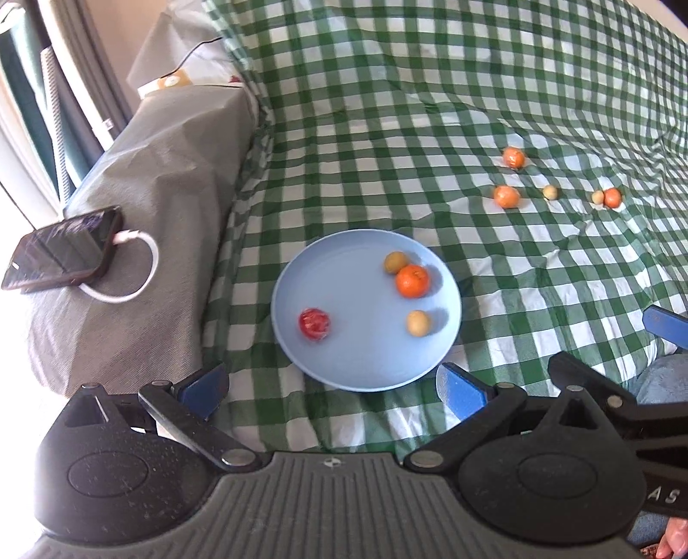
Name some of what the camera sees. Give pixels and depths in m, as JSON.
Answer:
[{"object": "light-blue plate", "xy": [344, 366], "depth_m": 0.310}, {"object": "charging phone", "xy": [59, 254], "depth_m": 0.207}, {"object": "green-checked cloth", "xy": [387, 128], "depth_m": 0.545}]

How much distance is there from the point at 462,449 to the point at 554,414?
0.107 ft

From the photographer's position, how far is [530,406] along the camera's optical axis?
0.08 m

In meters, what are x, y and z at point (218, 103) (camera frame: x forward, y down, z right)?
(0.390, -0.266, -0.169)

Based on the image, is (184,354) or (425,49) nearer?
(184,354)

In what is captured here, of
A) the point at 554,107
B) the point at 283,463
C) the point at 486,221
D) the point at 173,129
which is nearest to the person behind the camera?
the point at 283,463

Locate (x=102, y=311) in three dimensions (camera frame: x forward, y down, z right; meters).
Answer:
(0.205, 0.019, -0.184)

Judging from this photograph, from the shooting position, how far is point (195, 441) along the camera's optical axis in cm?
6.4

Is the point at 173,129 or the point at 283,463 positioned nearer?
the point at 283,463

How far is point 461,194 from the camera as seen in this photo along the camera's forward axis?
0.45 metres

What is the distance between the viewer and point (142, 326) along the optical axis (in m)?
0.22

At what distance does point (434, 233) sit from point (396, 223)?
53 mm

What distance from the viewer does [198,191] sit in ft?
1.09

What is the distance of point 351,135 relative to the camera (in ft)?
1.79

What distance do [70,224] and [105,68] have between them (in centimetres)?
80.3

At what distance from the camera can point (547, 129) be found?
20.21 inches

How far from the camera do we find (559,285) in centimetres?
34.2

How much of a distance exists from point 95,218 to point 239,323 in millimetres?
192
